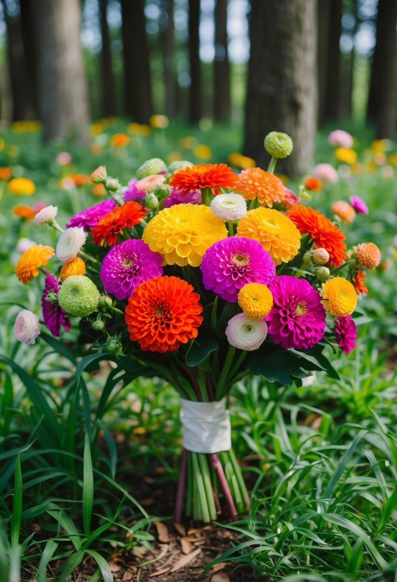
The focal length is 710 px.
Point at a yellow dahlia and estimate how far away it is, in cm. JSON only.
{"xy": [183, 233], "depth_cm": 68.1}
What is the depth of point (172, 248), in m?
0.682
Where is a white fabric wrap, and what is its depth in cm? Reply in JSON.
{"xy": [205, 426], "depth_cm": 79.2}
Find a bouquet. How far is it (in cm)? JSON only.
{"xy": [203, 295], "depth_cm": 73.6}
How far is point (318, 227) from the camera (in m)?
0.723
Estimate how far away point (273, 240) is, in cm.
69.3
